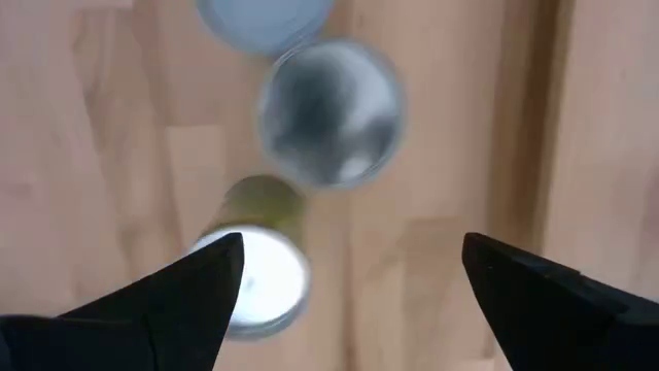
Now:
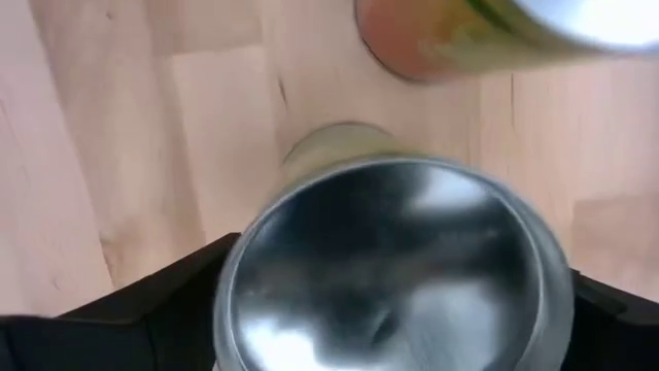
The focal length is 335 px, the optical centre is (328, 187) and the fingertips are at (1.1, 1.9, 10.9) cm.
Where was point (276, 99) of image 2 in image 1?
[227, 157]
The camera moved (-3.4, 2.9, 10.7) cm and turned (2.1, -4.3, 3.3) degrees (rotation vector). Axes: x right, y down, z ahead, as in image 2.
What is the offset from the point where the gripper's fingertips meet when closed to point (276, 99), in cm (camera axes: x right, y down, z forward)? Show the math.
Match in image 1: (227, 157)
Lens distortion: small
Corrected for the turn = (227, 157) rotated by (-2.1, 4.3, -3.3) degrees = (253, 175)
Disparity in y = 175 - 99 = 76 px
Pixels from centre = 175 - 187 = -12 px
Depth = (focal length * move down - pixels from centre * move ahead) / disparity = (335 * 2.9 - (-12) * 10.7) / 76 = (971.5 - (-128.4)) / 76 = 1099.9 / 76 = 14.5 cm
Right of the camera = (x - centre x) * depth / focal length = (276 - 328) * 14.5 / 335 = -2.3 cm
Down from the camera = (y - centre y) * depth / focal length = (99 - 187) * 14.5 / 335 = -3.8 cm
From the fingertips = (right, down, depth) - fingertips = (-2.3, -3.8, 14.5) - (1.1, 1.9, 10.9) = (-3.4, -5.7, 3.6) cm
Between the fingers? no
